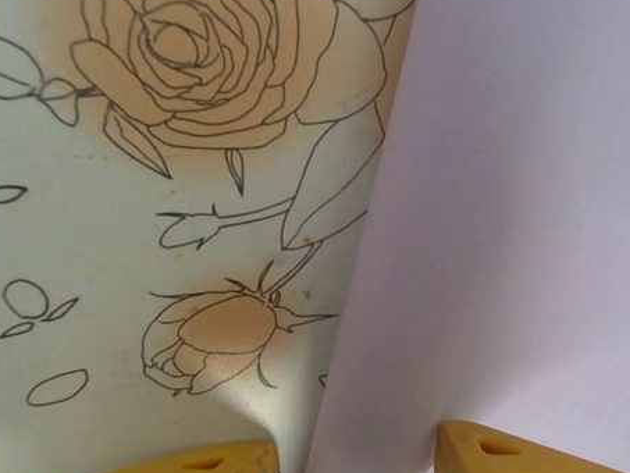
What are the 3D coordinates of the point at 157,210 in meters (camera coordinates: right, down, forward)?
(-0.019, -0.003, 0.067)

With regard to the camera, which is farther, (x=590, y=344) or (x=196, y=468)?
(x=590, y=344)

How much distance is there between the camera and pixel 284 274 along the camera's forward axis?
76 mm

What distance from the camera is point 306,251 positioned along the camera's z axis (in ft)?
0.248

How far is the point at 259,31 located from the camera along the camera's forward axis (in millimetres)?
62

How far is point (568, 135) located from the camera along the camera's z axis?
7.8 cm

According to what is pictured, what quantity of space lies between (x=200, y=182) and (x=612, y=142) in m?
0.061

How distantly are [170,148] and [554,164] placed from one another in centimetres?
5.4

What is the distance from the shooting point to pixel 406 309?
82mm

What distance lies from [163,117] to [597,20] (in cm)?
5.8

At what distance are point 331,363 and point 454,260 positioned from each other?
0.081 feet

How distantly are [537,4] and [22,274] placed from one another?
0.235 ft

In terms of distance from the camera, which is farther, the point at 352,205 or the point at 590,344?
the point at 590,344

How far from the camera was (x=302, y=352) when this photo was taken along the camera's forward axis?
0.272 ft

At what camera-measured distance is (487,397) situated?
0.315ft

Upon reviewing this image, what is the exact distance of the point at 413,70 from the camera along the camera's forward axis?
0.224 ft

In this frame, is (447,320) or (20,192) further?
(447,320)

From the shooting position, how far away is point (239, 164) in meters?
0.068

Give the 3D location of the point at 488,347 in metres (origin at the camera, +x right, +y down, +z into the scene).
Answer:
(0.029, 0.019, 0.090)

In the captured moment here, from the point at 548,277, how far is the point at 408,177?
0.033 metres

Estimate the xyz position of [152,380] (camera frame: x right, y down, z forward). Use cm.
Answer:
(-2.3, 2.0, 7.7)
